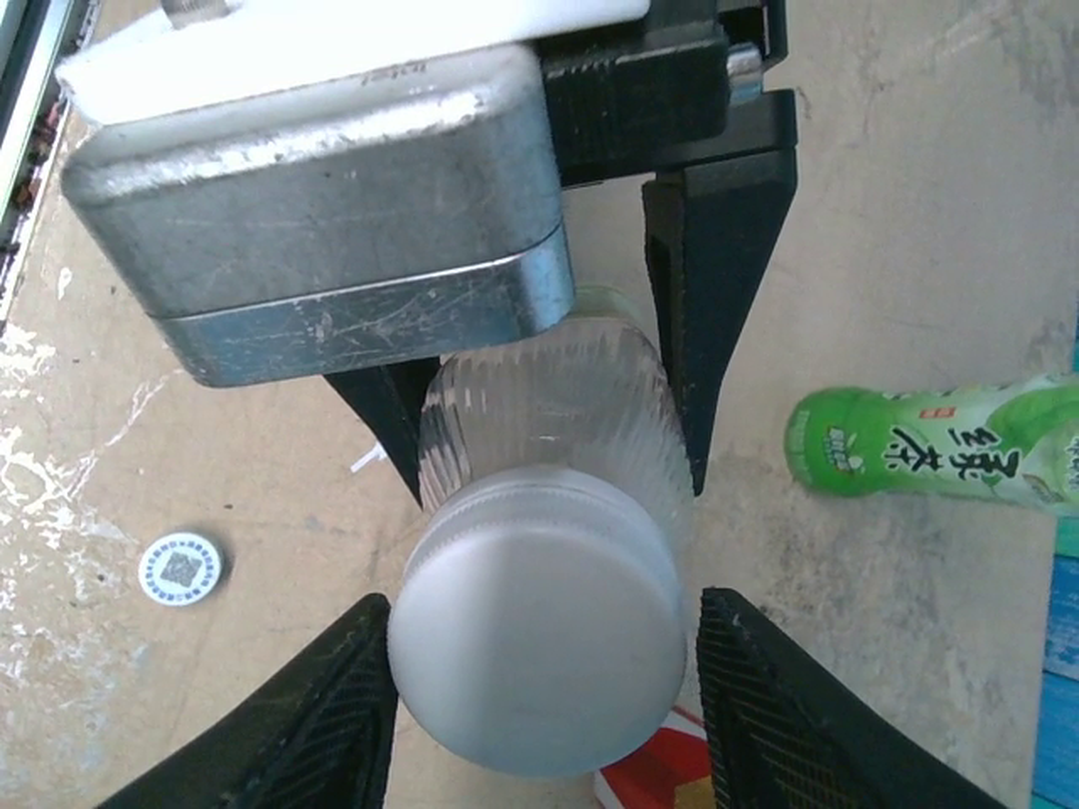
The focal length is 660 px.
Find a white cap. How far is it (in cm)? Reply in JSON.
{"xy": [536, 627], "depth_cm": 8.0}
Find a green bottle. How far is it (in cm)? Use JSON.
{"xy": [1002, 442], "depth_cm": 29.4}
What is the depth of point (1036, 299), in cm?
53.4
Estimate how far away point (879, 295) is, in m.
0.454
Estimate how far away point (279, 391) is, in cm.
28.7
